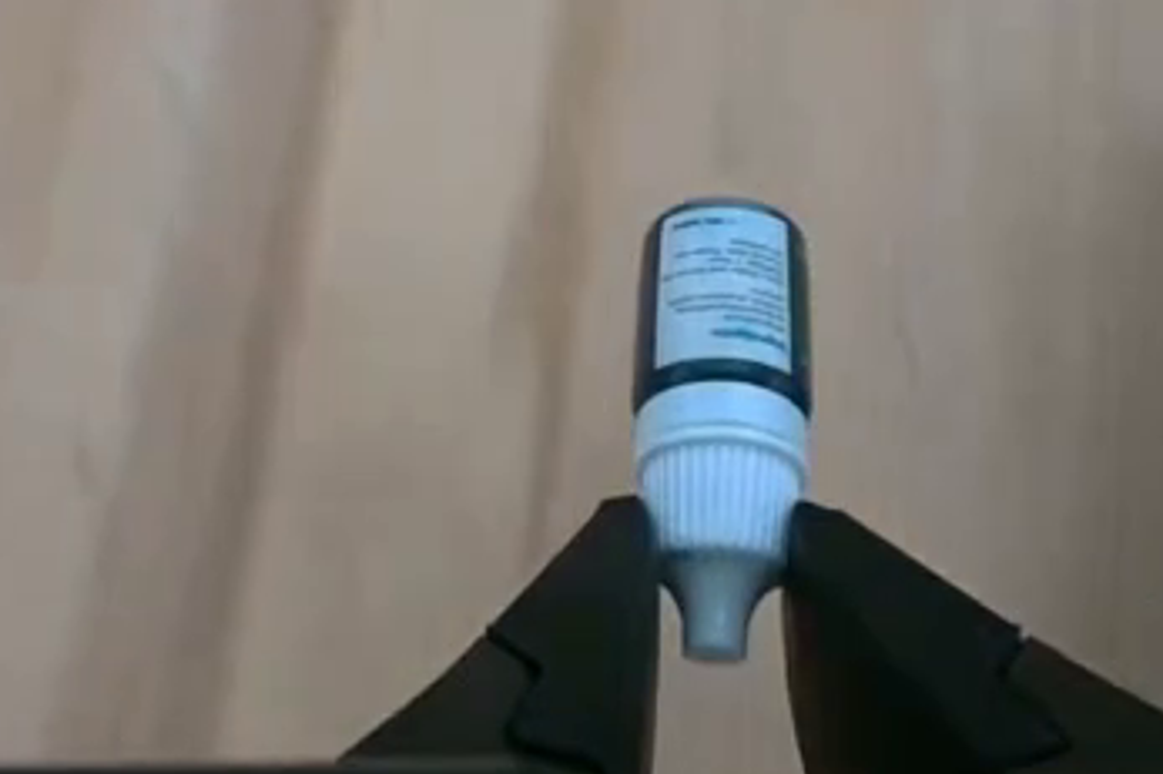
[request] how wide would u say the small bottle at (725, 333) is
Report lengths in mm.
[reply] Probably around 17 mm.
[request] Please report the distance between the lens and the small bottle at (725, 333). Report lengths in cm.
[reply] Estimated at 11.2 cm.
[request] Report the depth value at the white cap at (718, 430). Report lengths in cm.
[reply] Somewhere near 10.7 cm.
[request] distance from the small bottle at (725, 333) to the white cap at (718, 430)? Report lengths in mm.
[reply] My estimate is 11 mm.
